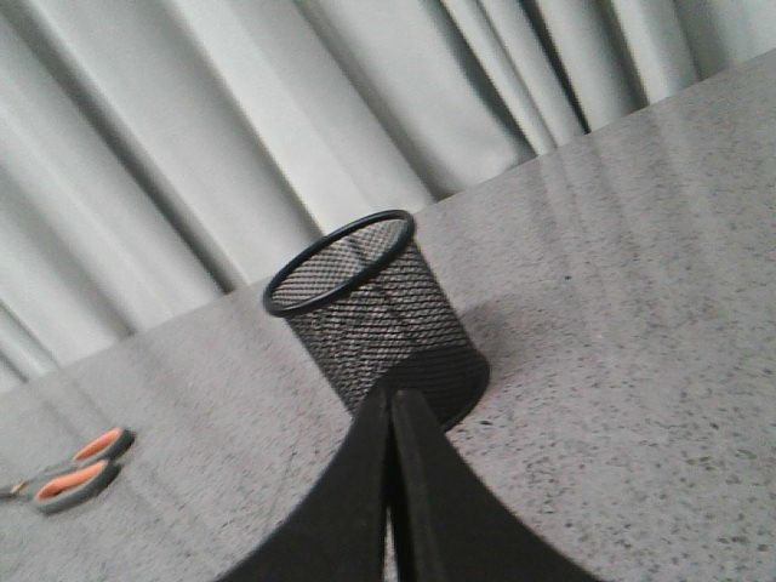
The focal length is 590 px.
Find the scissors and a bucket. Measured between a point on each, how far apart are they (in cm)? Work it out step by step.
Scissors: pixel (75, 467), depth ≈ 46.7 cm
Bucket: pixel (374, 320), depth ≈ 27.2 cm
Gap in the image plane ≈ 27.1 cm
Depth gap = 46.7 − 27.2 = 19.5 cm
Total distance = √(gap in the image plane² + depth gap²) = √(27.1² + 19.5²) = 33.4 cm
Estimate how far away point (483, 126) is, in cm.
62.0
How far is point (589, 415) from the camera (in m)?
0.258
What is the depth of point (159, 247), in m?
0.701
